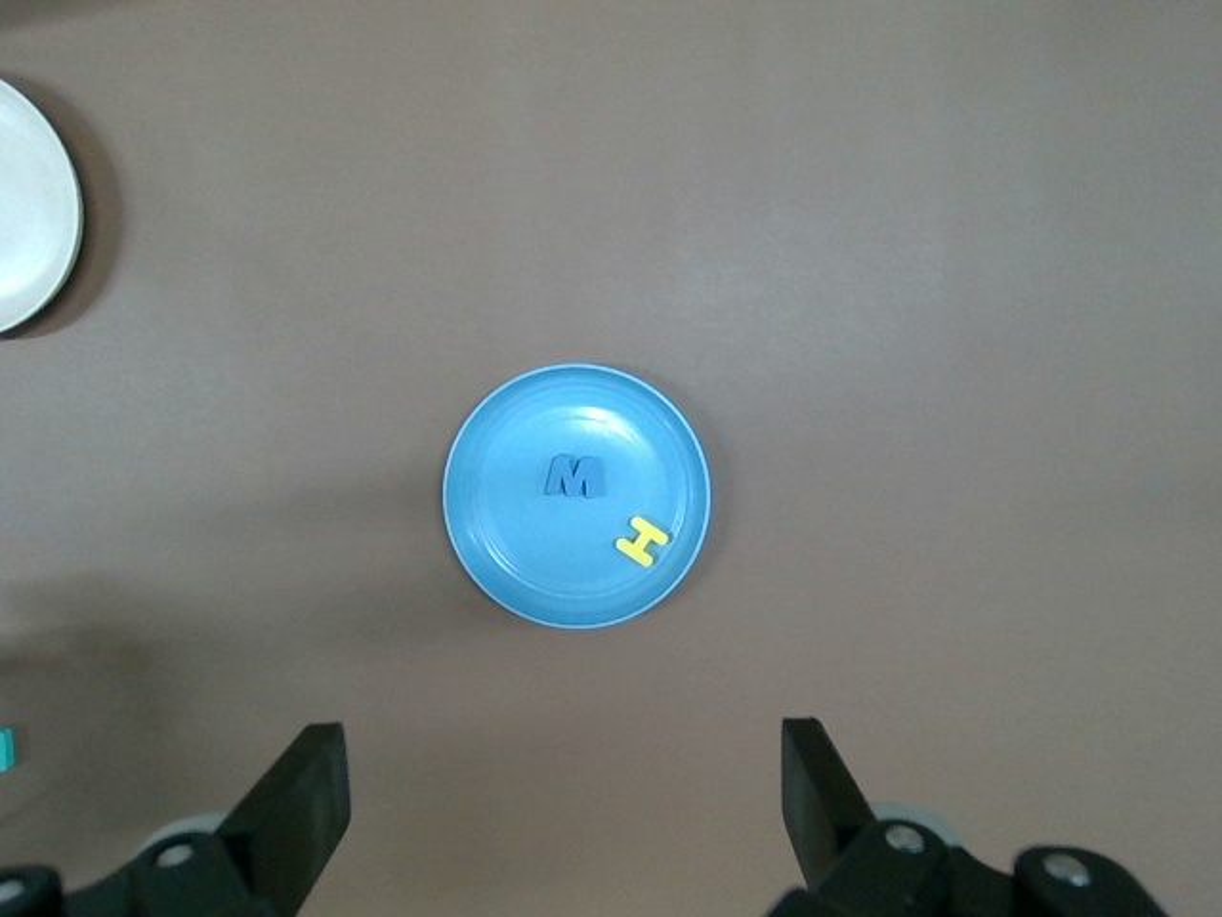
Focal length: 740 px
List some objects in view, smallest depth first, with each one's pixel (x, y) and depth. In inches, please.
blue letter M: [569, 476]; 22.0 in
blue plate: [575, 495]; 22.1 in

